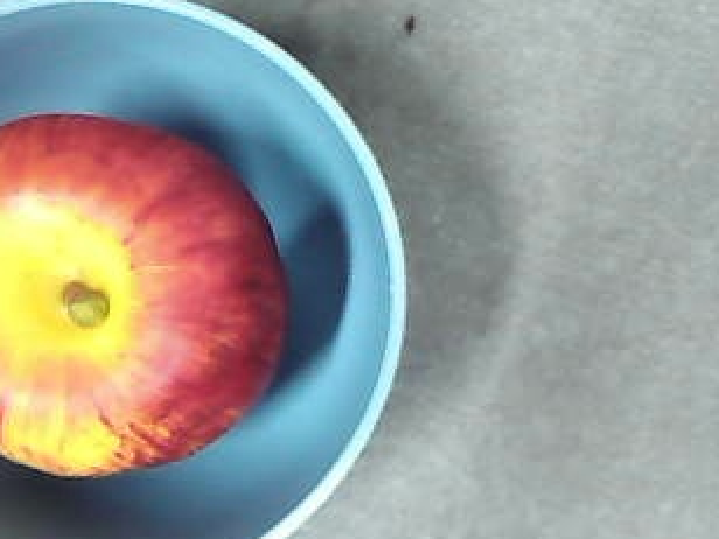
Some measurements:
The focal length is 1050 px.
How far is the apple at (85, 292) from me, looking through this camera in millimetres? -> 205 mm
How far apart, point to point, are the apple at (85, 292) and the surface at (715, 1) in millimetres? -> 170 mm
What's the range from the camera to the surface at (575, 232) in millimetres? -> 260 mm
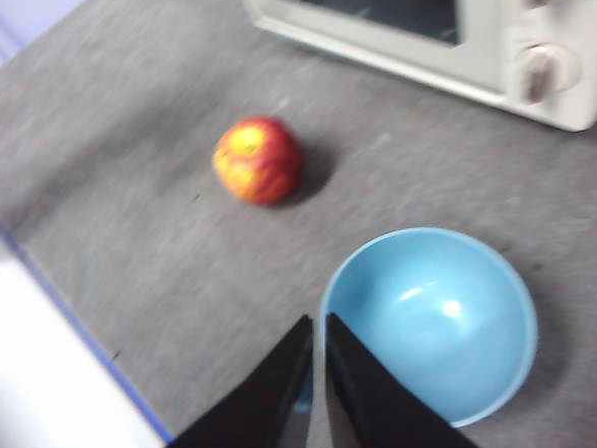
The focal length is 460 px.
How far is the empty blue bowl at (431, 321) from me, looking through this camera in millimetres? -> 313 mm
How far apart, point to point, are the empty blue bowl at (431, 321) and the surface at (255, 104) in millimetres? -> 297 mm
What's the range from the camera to the surface at (255, 104) in millimetres? -> 490 mm
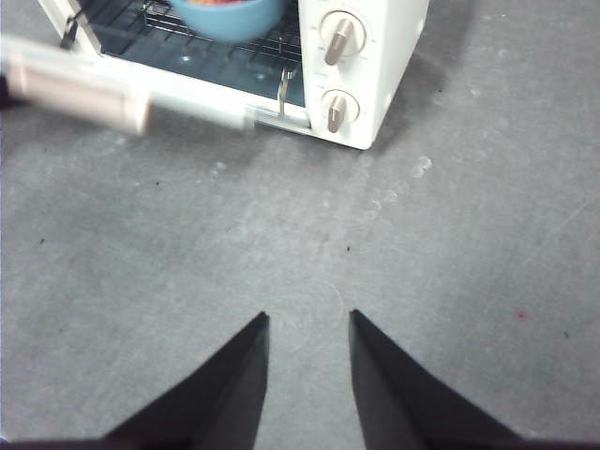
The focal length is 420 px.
How far is the surface at (232, 361) from me, looking through this camera in millimetres? -> 91 mm
How far apart, point to point, are the surface at (254, 355) and the surface at (274, 346) in millimetres? -> 272 mm
What's the range from the camera to the surface at (371, 369) in millimetres? -> 91 mm
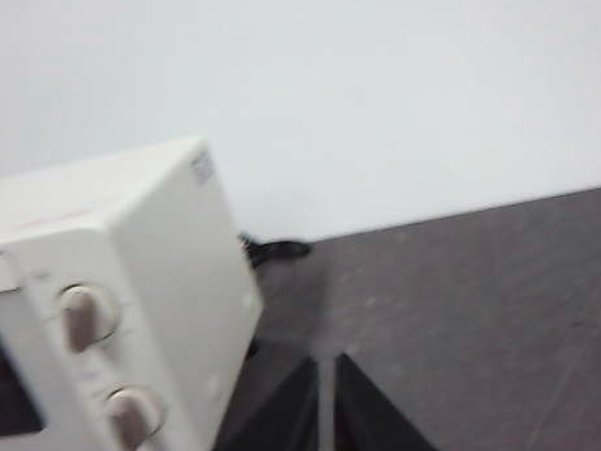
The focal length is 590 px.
How far is the surface at (356, 232) from me, looking through this camera in millimetres? -> 764 mm
How far apart, point to point, are the surface at (194, 383) and the surface at (482, 92) in millimetres? -> 477 mm
What's the range from the camera to the surface at (589, 291) in millimetres? -> 505 mm
